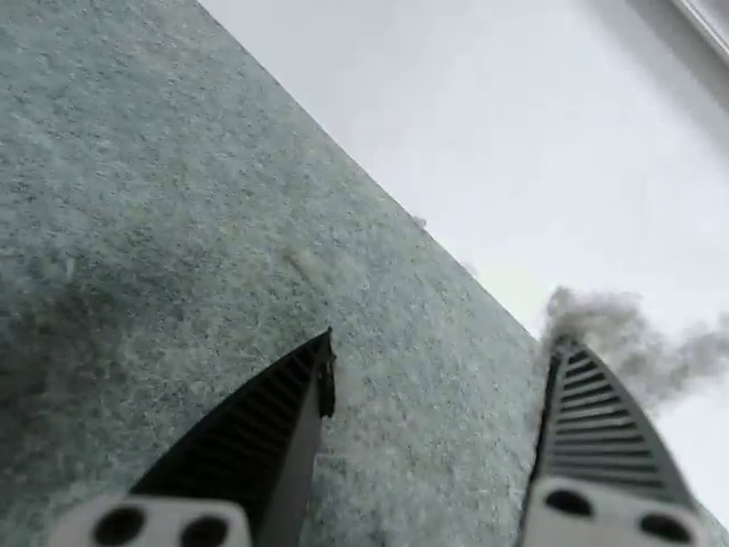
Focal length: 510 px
Give the depth of pixel x=134, y=165 relative to the camera. In centimetres, please. Digits only.
26.4

Does pixel x=39, y=359 or pixel x=379, y=88 sit farther from the camera?
pixel x=379, y=88

Is pixel x=541, y=158 more than 16 centimeters from where the picture was taken? Answer yes or no.
Yes

Pixel x=134, y=165 is how far from pixel x=379, y=88? In centimetres, please. Digits only.
21.6

Which is more close to camera, pixel x=350, y=455 or pixel x=521, y=271?
pixel x=350, y=455

camera to pixel x=499, y=209 distance pls
In centimetres, please. Digits only.
41.9

Measure how far pixel x=350, y=455 and pixel x=499, y=209 are from each other. In centimetres, please. Digits only.
25.6

